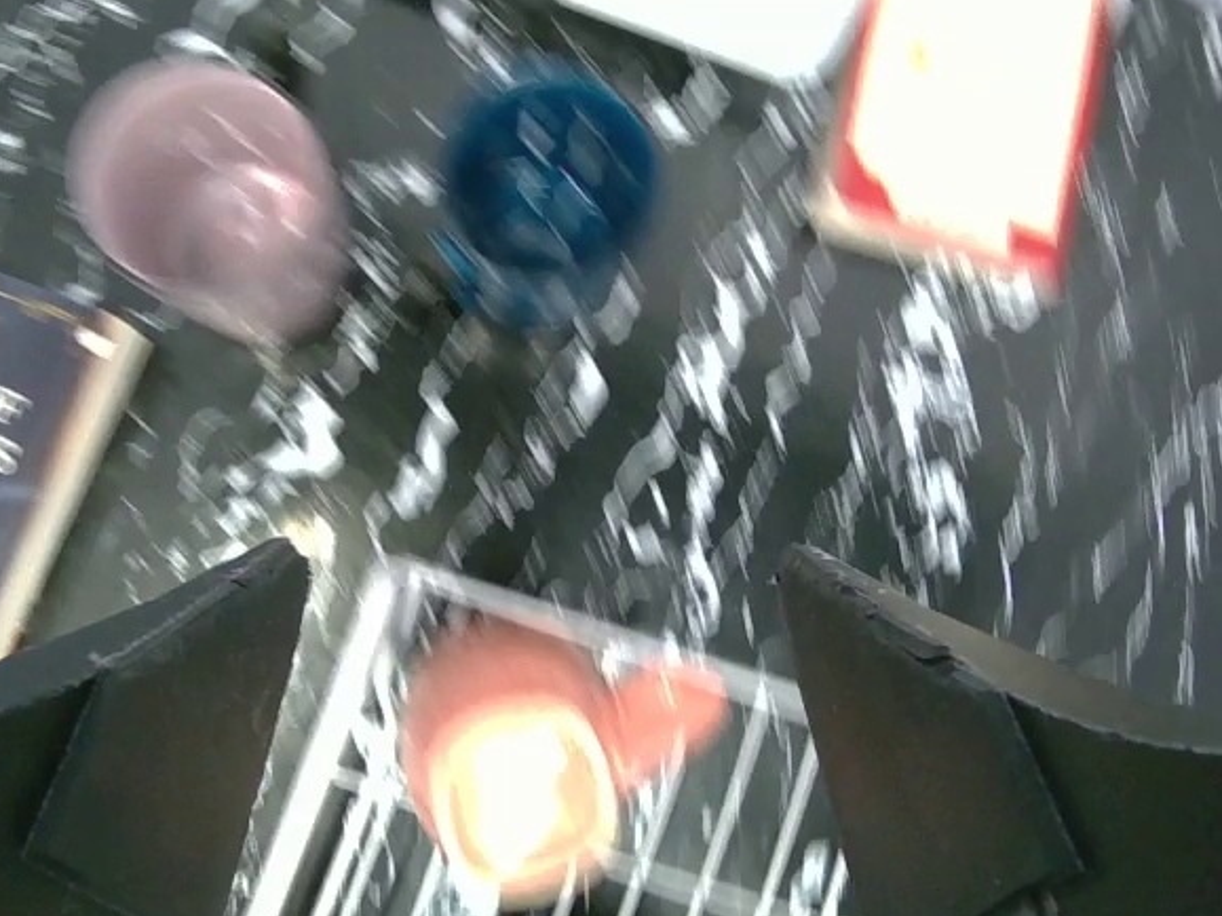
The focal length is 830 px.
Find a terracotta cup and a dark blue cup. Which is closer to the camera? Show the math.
Terracotta cup: pixel (524, 748), depth: about 22.5 cm
Dark blue cup: pixel (547, 165), depth: about 35.1 cm
Compare the depths: 22.5 < 35.1
Closer: terracotta cup
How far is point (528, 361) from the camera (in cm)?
38.7
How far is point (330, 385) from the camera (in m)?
0.377
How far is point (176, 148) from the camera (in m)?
0.308
